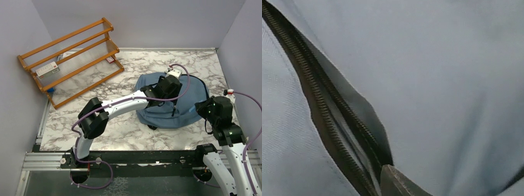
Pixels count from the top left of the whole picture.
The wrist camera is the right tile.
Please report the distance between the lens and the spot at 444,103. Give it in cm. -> I'd estimate 27.7 centimetres.
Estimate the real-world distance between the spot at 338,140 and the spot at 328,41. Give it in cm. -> I get 10.2 centimetres.
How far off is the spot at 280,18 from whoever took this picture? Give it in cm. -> That's 20.0 centimetres.
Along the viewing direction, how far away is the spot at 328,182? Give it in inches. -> It's roughly 6.9 inches from the lens.
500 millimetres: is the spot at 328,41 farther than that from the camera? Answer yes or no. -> no
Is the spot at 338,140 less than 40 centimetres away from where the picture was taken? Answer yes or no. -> yes
